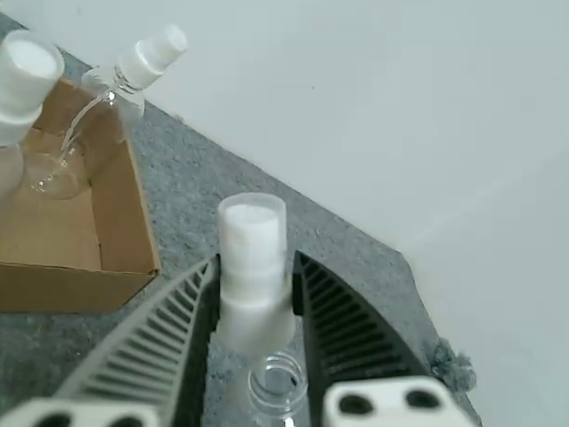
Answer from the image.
Need depth of pixel [163, 365] from the camera. [centimeters] Round it. -> 8 centimetres
farther from camera: pixel [543, 399] or pixel [361, 351]? -> pixel [543, 399]
I want to know how far pixel [508, 41] is from the camera. [centimeters] Round it. -> 49 centimetres
How far is pixel [543, 399] from pixel [171, 304]? [centimeters] Round it. -> 62 centimetres
whats closer to the camera pixel [438, 237] or pixel [114, 399] -> pixel [114, 399]
Find the depth of pixel [171, 304]. [centimeters] Round it. -> 10 centimetres
